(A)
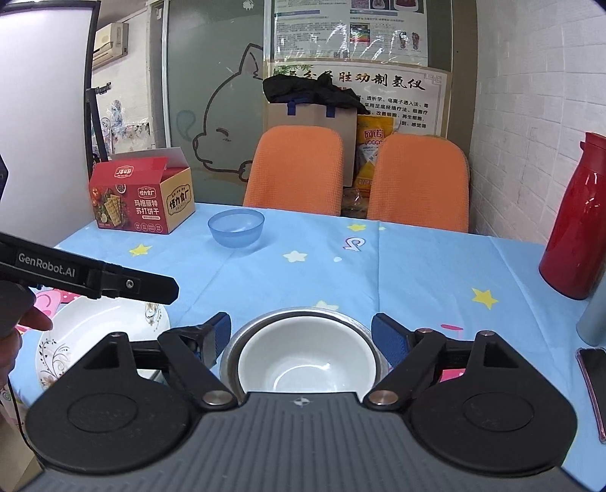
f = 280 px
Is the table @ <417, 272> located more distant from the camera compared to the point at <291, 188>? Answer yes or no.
No.
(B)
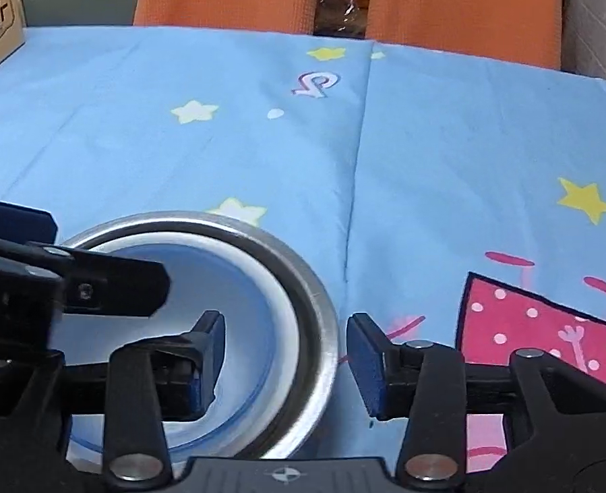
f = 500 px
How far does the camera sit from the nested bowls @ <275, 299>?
19.5 centimetres.
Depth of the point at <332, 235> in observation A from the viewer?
52.0 centimetres.
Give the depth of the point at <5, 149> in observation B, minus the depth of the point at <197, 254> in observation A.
-11.2 centimetres.
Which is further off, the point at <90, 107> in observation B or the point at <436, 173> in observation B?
The point at <90, 107> in observation B.
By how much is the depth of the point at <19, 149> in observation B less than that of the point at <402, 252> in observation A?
12.3 centimetres.
